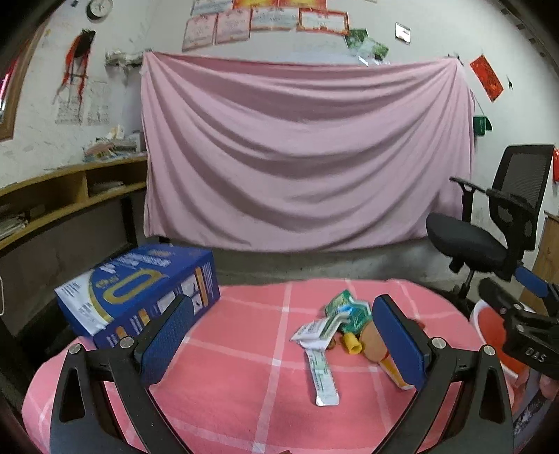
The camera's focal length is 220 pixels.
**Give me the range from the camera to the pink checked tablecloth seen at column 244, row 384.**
6in

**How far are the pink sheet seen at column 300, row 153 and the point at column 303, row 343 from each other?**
34in

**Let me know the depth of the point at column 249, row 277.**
49in

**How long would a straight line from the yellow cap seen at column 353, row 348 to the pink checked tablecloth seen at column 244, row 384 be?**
5in

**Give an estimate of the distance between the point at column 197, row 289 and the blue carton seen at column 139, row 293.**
3in

